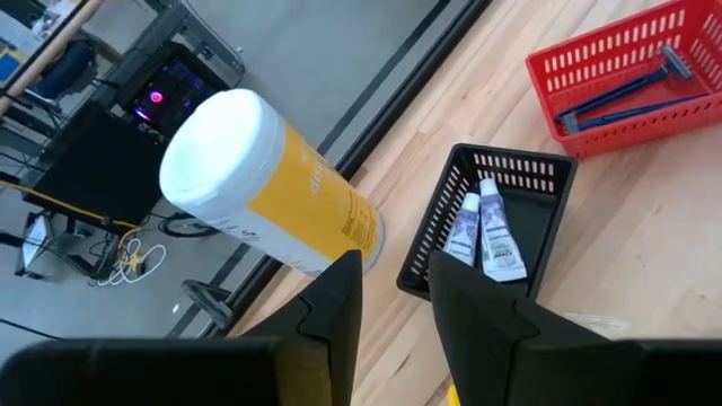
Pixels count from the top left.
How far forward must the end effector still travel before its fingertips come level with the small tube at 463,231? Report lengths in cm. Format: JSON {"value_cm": 22.6}
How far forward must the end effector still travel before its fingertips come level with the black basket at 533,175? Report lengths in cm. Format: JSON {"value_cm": 23.3}
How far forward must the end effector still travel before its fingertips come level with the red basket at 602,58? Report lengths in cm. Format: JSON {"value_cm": 29.4}
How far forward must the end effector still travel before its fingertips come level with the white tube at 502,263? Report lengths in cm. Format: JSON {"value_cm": 20.0}
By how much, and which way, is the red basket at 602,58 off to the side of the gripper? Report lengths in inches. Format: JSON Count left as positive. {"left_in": -9.0}
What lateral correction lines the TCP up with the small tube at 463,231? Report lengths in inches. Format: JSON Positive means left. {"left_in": -3.3}
